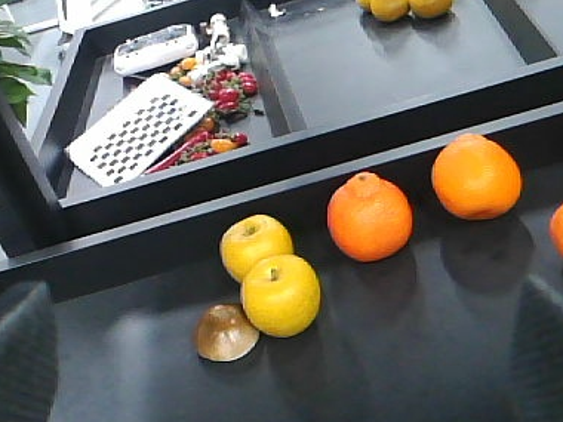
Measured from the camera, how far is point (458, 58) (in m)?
1.14

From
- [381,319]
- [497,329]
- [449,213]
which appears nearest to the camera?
[497,329]

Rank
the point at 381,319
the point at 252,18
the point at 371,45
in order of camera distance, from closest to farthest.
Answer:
the point at 381,319
the point at 371,45
the point at 252,18

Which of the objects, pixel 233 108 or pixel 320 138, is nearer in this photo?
pixel 320 138

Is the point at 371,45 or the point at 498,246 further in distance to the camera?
the point at 371,45

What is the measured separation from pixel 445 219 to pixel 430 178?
0.05 meters

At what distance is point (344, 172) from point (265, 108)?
0.36 m

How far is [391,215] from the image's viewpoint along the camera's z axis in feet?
2.57

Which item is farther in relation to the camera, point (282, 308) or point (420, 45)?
point (420, 45)

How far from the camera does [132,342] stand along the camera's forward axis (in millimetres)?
822

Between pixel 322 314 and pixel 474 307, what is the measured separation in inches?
6.07

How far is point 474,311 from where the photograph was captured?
0.73m

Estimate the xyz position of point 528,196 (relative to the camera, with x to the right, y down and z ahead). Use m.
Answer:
(0.281, -0.017, 0.840)

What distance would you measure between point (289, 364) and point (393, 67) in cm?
60.8

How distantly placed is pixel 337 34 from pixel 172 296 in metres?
0.67

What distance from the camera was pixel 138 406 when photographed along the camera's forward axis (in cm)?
74.6

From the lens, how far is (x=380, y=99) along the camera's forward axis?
1.10 metres

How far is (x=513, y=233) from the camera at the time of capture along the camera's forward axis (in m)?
0.80

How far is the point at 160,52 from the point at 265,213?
1.999 feet

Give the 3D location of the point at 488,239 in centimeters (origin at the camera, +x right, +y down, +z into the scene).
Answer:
(22.4, 3.0, 80.3)

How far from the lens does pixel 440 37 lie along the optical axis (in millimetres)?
1213

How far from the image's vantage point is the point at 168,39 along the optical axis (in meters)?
1.39

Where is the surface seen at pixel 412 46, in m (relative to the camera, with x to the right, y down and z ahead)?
(0.221, -0.276, 1.215)
